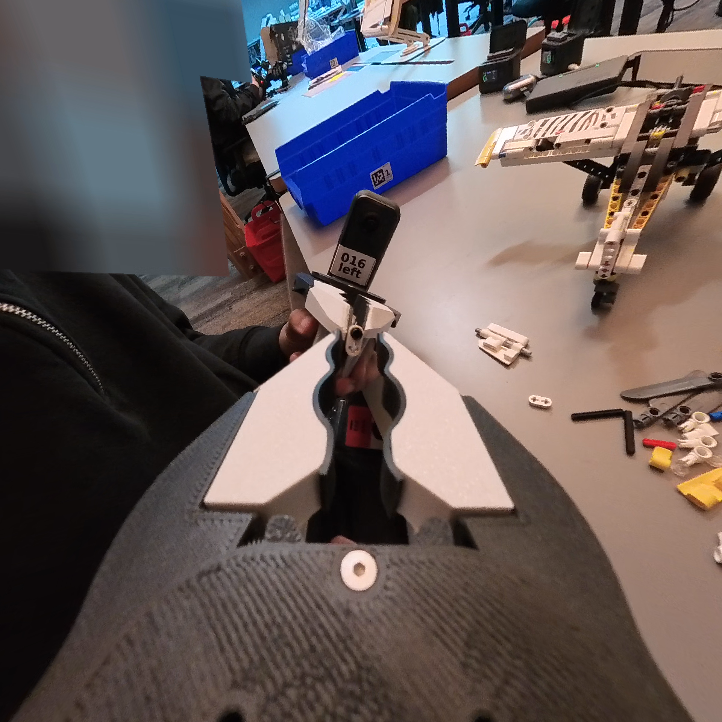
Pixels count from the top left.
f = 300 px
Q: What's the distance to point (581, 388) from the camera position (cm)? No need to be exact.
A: That's 23 centimeters.
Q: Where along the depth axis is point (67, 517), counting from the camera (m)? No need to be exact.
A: Maybe 0.16 meters.
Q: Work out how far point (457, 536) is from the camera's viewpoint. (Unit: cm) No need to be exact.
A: About 6 centimeters from the camera.
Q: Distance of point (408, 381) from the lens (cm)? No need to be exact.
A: The depth is 10 centimeters.
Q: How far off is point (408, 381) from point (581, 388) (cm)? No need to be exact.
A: Roughly 20 centimeters in a straight line.
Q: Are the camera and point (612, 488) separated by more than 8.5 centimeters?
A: Yes.
